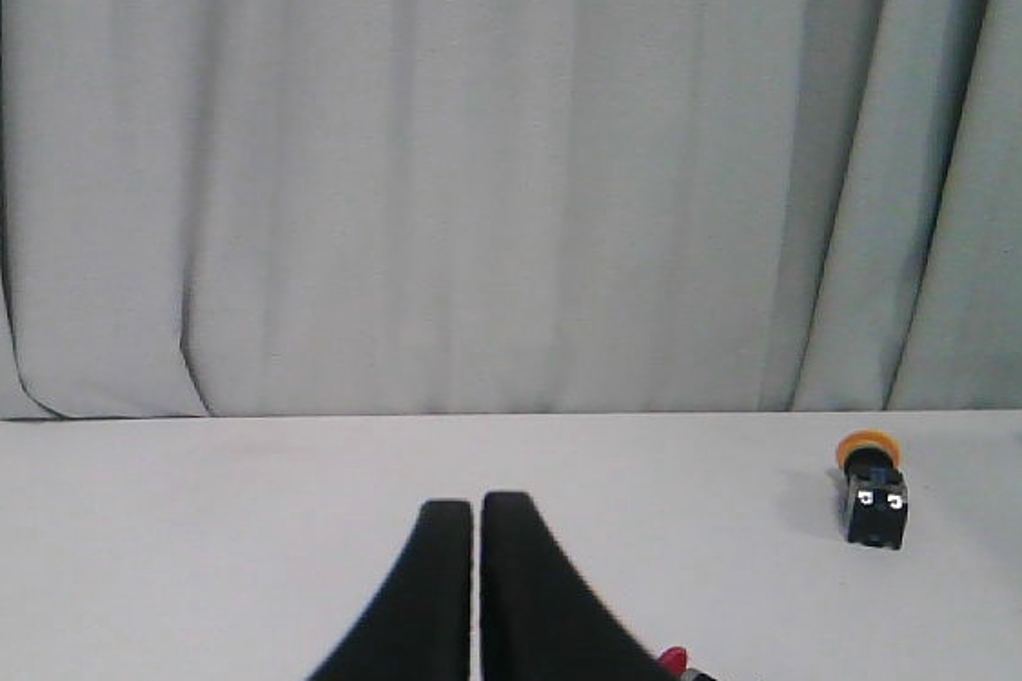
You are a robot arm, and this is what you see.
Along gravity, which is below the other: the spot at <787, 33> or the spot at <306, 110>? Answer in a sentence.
The one that's lower is the spot at <306, 110>.
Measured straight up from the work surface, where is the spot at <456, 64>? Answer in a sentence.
The spot at <456, 64> is 26.1 centimetres above the work surface.
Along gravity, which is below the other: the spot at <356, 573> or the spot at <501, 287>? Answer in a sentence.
Of the spot at <356, 573> and the spot at <501, 287>, the spot at <356, 573> is lower.
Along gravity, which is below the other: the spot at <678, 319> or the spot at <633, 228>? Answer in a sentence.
The one that's lower is the spot at <678, 319>.
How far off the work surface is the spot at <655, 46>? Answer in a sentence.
Relative to the work surface, the height of the spot at <655, 46> is 27.4 centimetres.
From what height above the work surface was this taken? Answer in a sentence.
The lens's height over the work surface is 29.9 centimetres.
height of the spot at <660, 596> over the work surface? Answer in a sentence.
Relative to the work surface, the height of the spot at <660, 596> is 0.0 centimetres.
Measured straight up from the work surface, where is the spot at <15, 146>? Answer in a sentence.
The spot at <15, 146> is 20.6 centimetres above the work surface.
